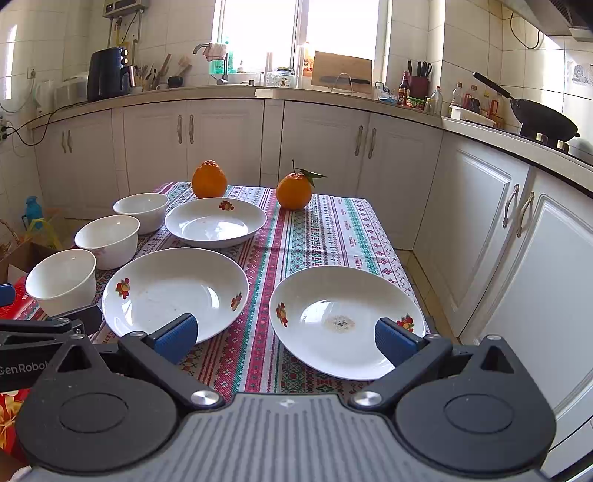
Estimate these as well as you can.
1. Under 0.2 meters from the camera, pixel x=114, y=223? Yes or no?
no
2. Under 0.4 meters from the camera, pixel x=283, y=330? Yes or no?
yes
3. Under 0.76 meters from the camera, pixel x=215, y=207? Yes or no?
yes
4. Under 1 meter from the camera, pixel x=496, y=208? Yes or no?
yes
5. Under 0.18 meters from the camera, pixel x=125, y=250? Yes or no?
no
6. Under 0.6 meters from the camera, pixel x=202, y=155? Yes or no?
no
